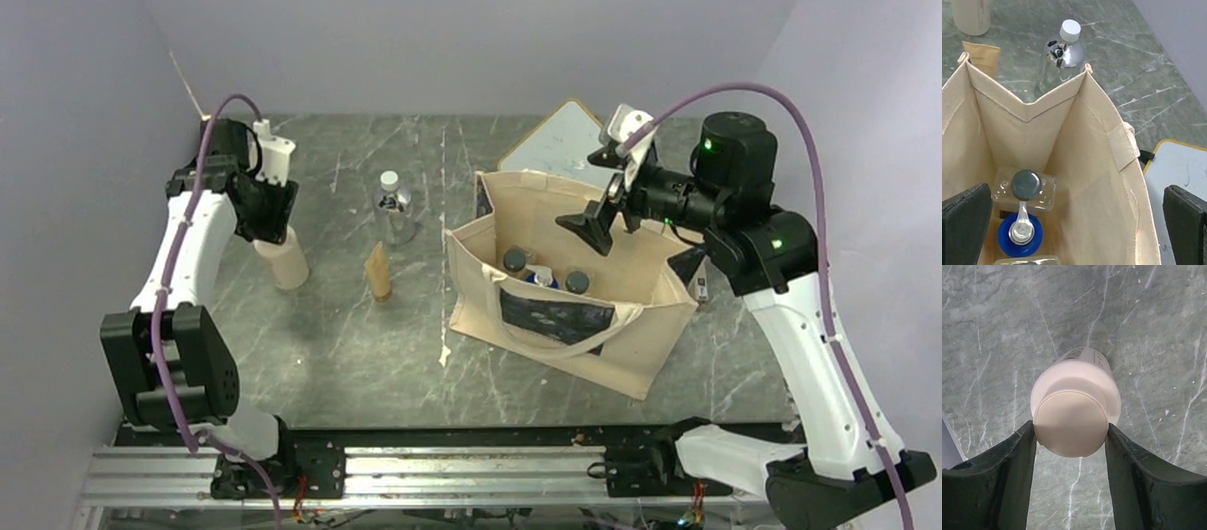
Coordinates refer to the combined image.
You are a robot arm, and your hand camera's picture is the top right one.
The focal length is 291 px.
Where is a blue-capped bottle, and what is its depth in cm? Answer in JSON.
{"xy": [1020, 234], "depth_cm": 31.8}
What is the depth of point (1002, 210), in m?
0.36
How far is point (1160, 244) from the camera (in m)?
0.47
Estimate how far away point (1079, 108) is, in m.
0.32
